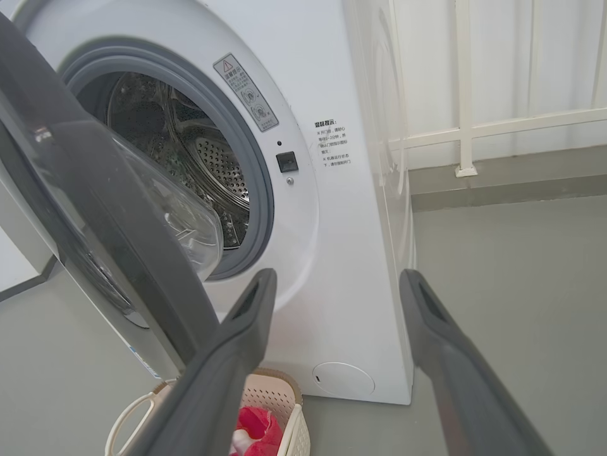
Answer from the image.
Looking at this photo, what's the depth of pixel (188, 126)? Roughly is fine. Answer: 69cm
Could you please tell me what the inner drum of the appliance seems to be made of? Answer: It seems to be made of shiny metal.
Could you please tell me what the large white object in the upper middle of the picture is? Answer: A front-loading washing machine
Estimate the distance that separates pixel (188, 126) and pixel (28, 331). Roughly is fine. Answer: 99cm
What is the Euclidean distance between pixel (312, 144) and the white railing at (556, 114)? Roughly is fine. Answer: 93cm
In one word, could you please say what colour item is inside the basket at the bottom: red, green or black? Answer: Red
What's the length of the vector from pixel (556, 329) to the steel drum at (176, 145)? Roughly is fine. Answer: 86cm
